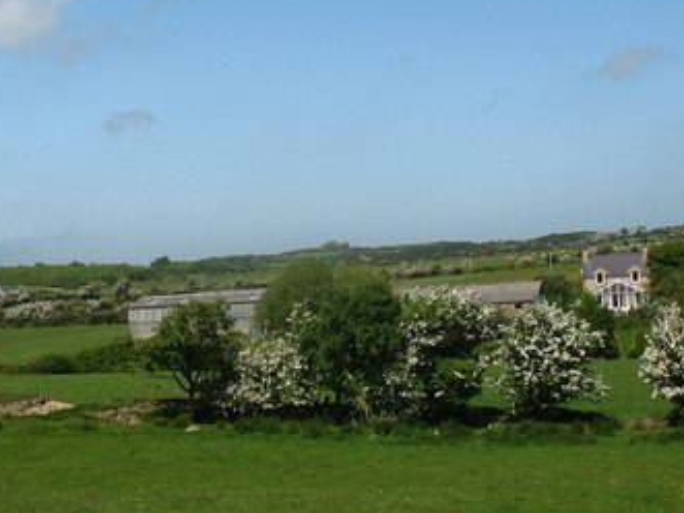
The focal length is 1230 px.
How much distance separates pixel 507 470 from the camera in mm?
40088

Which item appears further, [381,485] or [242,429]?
[242,429]

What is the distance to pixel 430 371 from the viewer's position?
58.0 m

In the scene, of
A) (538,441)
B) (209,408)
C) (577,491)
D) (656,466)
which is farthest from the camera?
(209,408)

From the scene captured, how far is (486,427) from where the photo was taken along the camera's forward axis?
5400 centimetres

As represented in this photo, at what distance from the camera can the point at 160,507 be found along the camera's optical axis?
3033 centimetres

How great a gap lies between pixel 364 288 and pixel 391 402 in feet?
18.8

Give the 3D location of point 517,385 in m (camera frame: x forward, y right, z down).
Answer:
(54.38, 7.84, 5.77)

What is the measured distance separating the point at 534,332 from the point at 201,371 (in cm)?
1602

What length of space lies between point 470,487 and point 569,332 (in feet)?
73.0

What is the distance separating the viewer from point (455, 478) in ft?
125

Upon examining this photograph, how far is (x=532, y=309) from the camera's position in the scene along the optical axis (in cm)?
5708

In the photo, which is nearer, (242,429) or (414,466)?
(414,466)

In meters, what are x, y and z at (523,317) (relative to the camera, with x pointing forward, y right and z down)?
(56.03, 8.35, 2.81)

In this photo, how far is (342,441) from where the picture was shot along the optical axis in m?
52.3

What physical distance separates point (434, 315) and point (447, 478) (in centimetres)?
2129

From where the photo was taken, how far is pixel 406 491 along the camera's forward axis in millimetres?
33682

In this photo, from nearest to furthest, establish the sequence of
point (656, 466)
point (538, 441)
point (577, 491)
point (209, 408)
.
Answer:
point (577, 491) < point (656, 466) < point (538, 441) < point (209, 408)

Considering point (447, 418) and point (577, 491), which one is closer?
point (577, 491)

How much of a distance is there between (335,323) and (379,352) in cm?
264

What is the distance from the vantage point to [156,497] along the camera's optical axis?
108 feet

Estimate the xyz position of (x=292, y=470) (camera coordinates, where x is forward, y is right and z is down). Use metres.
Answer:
(42.60, -1.72, 7.44)

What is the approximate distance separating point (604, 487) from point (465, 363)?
2516 centimetres
